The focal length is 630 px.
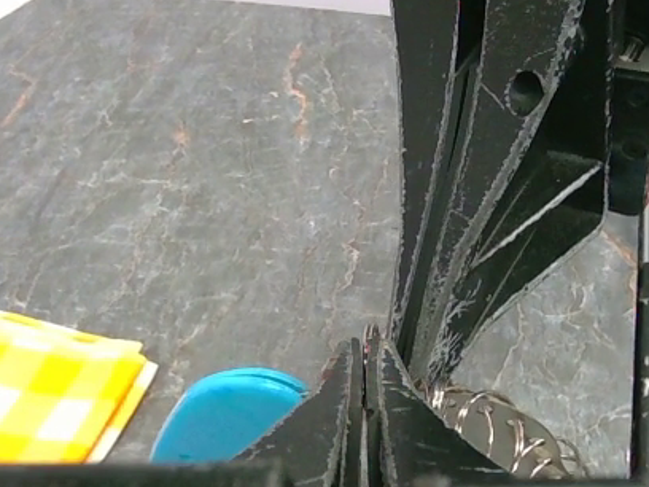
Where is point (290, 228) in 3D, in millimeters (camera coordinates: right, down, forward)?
(-23, -10, 440)

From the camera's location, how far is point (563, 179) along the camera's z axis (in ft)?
0.533

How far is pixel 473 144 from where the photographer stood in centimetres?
13.7

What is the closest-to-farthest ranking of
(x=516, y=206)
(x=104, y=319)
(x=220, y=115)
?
(x=516, y=206) < (x=104, y=319) < (x=220, y=115)

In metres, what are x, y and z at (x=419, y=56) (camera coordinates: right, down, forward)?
(0.022, -0.042, 0.142)

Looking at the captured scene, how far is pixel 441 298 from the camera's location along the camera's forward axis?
0.147 meters

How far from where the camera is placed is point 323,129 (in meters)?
0.529

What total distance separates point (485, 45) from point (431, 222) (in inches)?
1.62

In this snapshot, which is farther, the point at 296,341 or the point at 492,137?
the point at 296,341

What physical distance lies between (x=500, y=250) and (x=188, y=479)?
0.140 meters

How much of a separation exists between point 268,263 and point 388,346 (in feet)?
0.918

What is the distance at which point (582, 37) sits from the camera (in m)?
0.134

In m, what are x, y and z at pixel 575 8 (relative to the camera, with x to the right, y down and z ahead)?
(0.048, -0.045, 0.118)

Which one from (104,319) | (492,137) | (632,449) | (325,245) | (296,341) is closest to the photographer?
(492,137)

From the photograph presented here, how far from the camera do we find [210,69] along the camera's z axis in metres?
0.624

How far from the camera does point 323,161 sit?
49.6 cm

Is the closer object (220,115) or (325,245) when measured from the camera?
(325,245)

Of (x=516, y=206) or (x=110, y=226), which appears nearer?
(x=516, y=206)

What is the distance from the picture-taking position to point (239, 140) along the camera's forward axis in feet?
1.727

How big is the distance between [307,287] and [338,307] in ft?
0.088

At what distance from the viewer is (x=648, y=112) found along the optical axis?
147 mm

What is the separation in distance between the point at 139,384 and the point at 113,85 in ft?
1.199

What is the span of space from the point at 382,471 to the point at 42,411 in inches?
12.32
